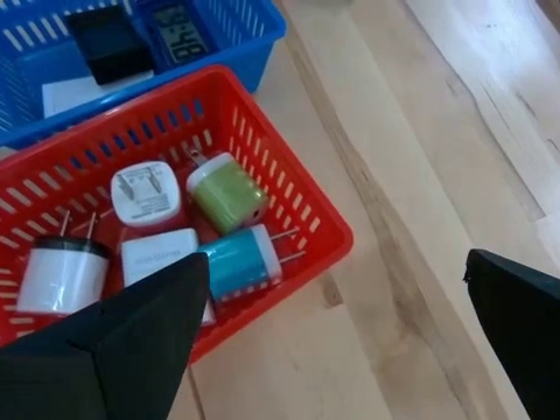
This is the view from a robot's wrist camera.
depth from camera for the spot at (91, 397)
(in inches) 2.4 in.
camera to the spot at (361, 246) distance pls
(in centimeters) 22.0 cm.
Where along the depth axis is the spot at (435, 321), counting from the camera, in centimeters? 20.6 cm.
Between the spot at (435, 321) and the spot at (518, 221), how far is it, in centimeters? 8.8 cm.
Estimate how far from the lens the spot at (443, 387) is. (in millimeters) 195 mm.
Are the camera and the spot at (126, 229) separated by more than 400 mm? Nope.
